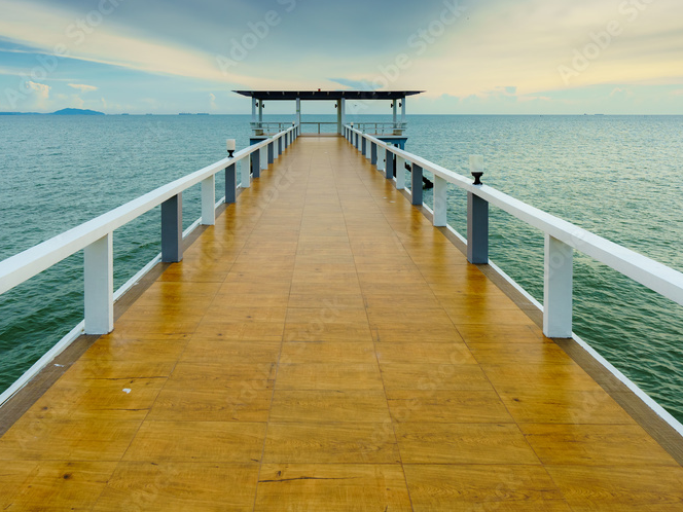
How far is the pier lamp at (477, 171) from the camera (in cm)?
515.8
